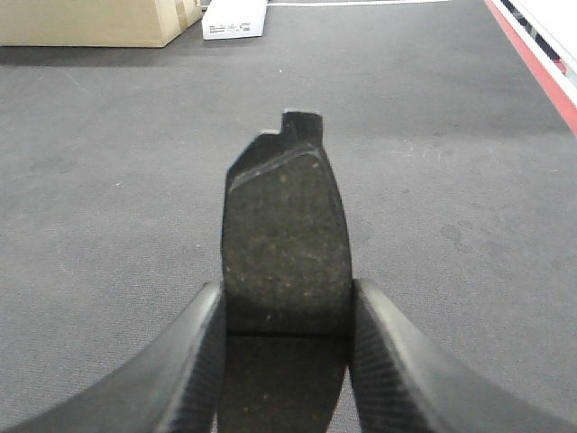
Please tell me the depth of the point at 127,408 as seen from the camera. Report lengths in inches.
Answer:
roughly 2.6in
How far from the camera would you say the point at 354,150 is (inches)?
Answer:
roughly 24.3in
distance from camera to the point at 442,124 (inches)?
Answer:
roughly 25.7in
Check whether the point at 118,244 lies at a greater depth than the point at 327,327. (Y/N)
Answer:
Y
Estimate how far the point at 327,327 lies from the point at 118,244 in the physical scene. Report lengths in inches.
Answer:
roughly 16.5in
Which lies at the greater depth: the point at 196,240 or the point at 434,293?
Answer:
the point at 196,240
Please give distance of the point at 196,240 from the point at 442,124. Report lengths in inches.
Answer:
roughly 15.6in
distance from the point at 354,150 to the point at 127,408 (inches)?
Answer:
roughly 22.5in
